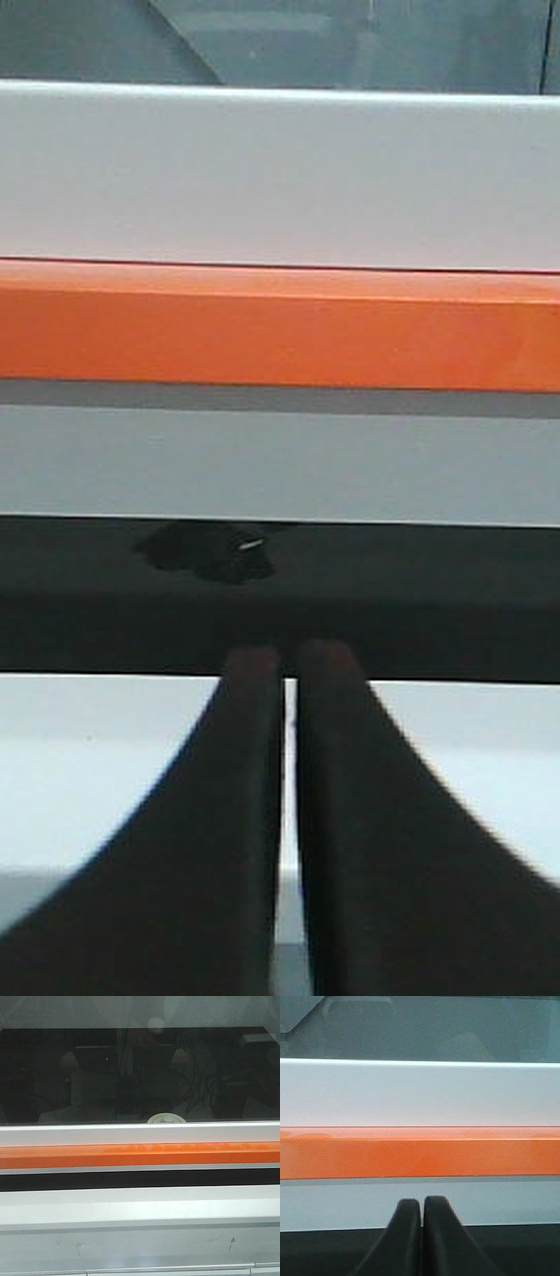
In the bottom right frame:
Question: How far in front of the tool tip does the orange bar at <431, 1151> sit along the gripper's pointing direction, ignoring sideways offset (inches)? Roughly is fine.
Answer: 4

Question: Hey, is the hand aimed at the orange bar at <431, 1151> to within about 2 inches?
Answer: yep

